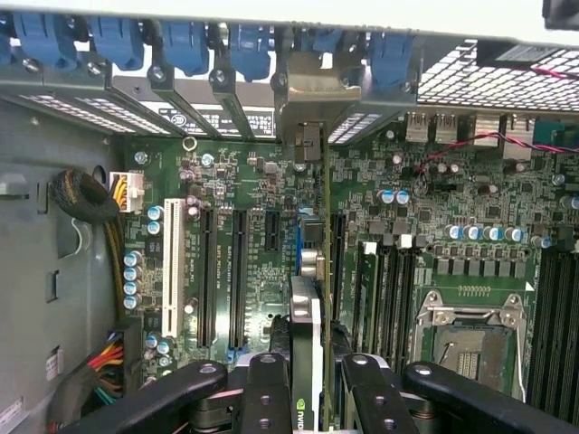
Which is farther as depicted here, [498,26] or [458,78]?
[458,78]

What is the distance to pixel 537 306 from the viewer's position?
0.237 m

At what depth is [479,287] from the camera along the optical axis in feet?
0.774

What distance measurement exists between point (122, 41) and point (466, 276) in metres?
0.231

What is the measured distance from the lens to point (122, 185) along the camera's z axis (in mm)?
200

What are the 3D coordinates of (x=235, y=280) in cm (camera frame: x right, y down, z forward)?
(-3.4, 3.9, 23.1)

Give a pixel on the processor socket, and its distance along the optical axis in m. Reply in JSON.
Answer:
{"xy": [470, 339], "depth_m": 0.237}

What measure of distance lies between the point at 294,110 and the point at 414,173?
0.349 ft

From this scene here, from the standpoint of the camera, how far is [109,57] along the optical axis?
0.105 metres

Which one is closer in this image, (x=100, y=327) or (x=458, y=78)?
(x=458, y=78)

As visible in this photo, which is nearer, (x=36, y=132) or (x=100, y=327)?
(x=36, y=132)

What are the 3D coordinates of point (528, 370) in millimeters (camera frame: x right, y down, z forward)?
(164, 102, 241)

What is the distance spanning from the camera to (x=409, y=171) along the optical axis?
8.54 inches

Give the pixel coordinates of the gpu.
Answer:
(307, 316)

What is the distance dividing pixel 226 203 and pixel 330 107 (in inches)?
4.65

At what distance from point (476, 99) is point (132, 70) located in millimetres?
160

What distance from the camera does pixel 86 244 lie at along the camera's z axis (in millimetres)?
187

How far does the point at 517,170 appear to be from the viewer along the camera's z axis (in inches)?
8.64

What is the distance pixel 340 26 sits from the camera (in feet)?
0.253

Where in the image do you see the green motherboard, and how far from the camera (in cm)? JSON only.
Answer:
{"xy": [254, 272], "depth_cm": 23.1}
